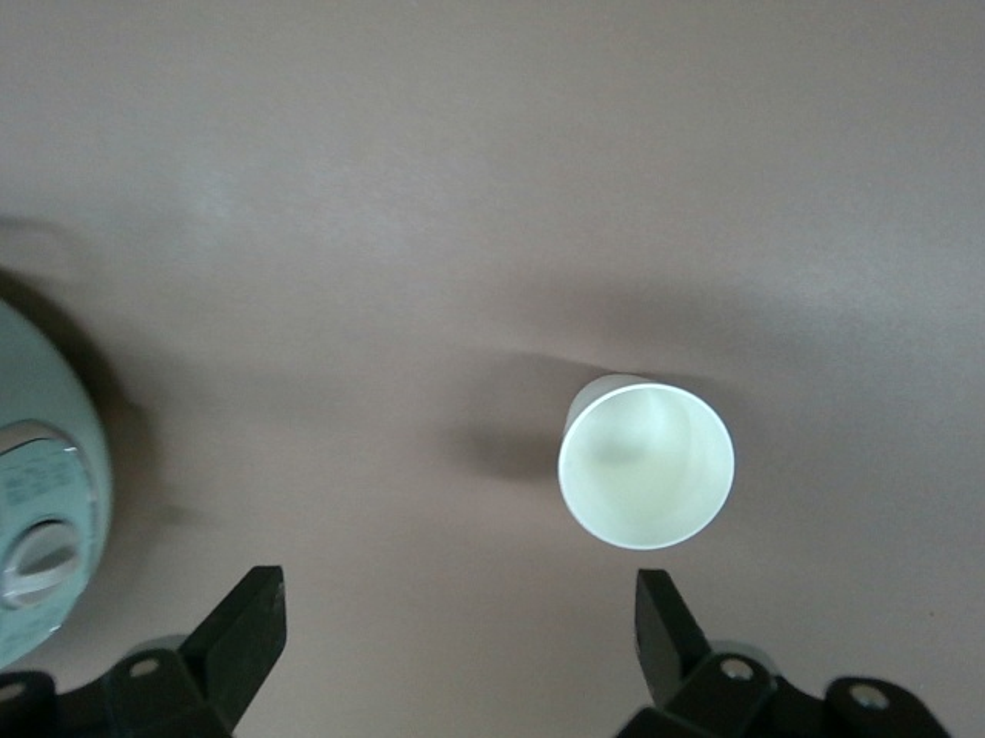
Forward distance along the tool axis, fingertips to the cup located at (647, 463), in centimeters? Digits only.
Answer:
18.1
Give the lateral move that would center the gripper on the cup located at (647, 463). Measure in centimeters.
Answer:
9.6 to the right
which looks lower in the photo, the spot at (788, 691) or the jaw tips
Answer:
the spot at (788, 691)
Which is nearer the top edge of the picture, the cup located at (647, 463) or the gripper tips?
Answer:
the cup located at (647, 463)
